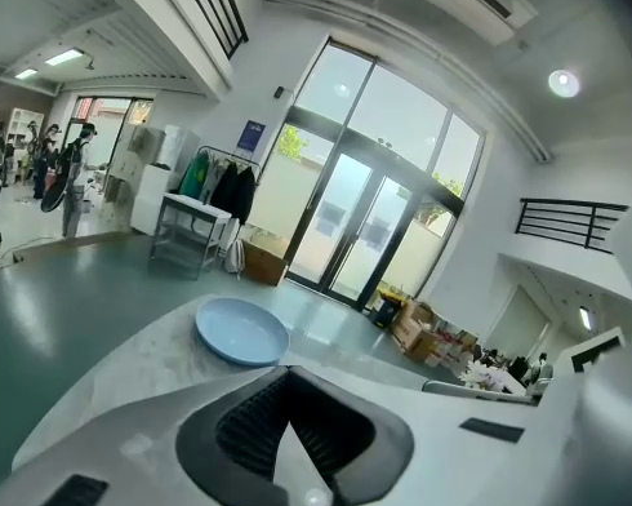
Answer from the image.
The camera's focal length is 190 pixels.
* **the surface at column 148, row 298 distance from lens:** 115 cm.
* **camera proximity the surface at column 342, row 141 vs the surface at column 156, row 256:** The surface at column 156, row 256.
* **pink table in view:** No.
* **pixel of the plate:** column 241, row 329
